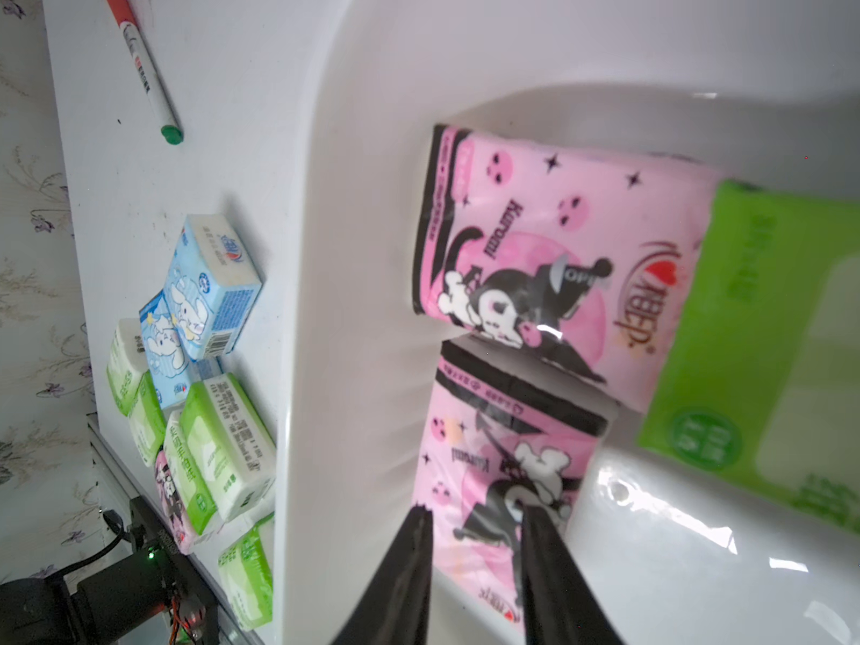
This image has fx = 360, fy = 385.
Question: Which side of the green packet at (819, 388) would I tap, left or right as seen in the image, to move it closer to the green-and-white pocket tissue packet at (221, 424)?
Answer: right

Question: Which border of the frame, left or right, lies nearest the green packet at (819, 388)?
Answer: right

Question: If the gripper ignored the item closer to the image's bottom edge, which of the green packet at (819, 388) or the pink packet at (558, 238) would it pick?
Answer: the pink packet

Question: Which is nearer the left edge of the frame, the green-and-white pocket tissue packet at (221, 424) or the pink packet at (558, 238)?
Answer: the green-and-white pocket tissue packet

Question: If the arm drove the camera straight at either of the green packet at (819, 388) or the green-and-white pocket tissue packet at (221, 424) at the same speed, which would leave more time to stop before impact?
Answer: the green-and-white pocket tissue packet

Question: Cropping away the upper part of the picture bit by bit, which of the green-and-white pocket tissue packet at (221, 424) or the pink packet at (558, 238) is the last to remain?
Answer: the green-and-white pocket tissue packet

